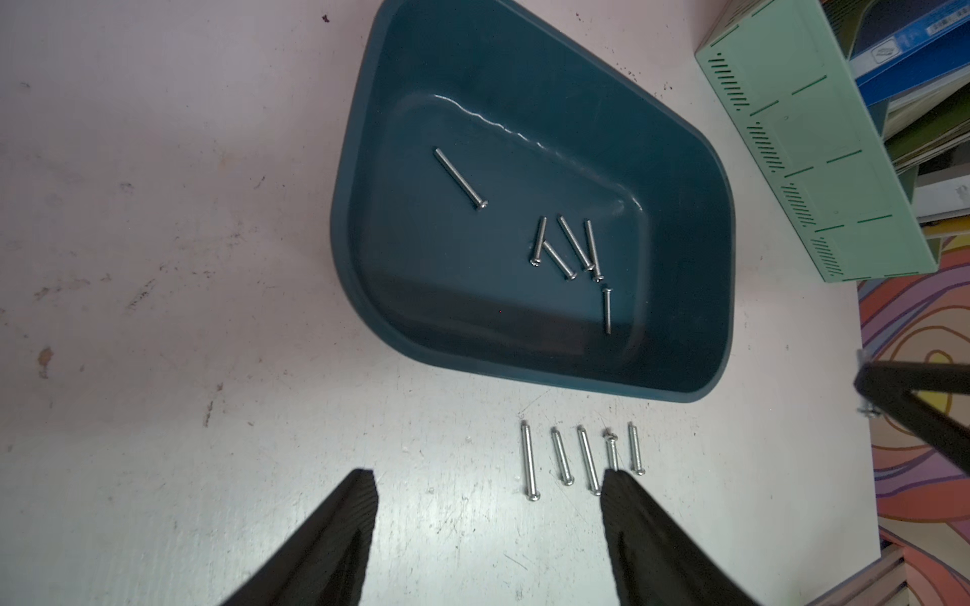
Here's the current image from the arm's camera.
side offset from the gripper to the screw located at (480, 200) ... Left 0.1 inches
the screw located at (480, 200) vertical alignment error from the tool axis, hand camera ... Up 1.7 inches
tool tip to the screw located at (480, 200) along axis ... 6.0 inches
